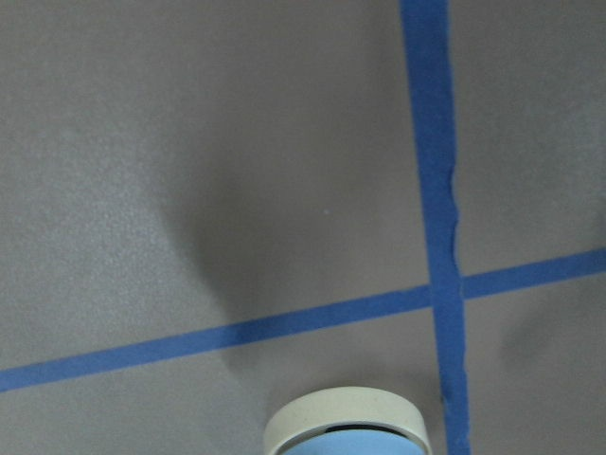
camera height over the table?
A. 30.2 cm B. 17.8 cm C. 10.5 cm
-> C.
